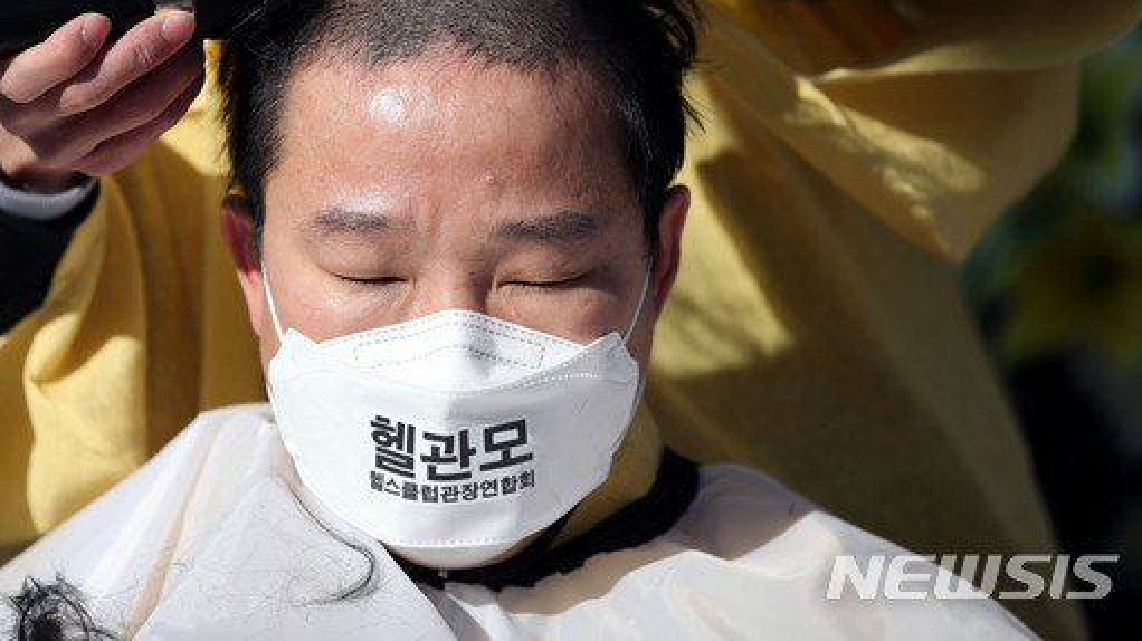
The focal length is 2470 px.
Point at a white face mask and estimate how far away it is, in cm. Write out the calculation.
Location: (452, 427)
Edge pixels: (282, 427), (626, 423)
Size in pixels = sqrt((626 - 282)^2 + (427 - 423)^2) = 344 px
True size ≈ 14.4 cm
Distance from the camera = focal length * true size / size in pixels = 2470 * 14.4 / 344 = 103.4 cm
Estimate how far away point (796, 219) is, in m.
1.28
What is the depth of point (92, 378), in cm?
118.3
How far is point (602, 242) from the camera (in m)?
1.04
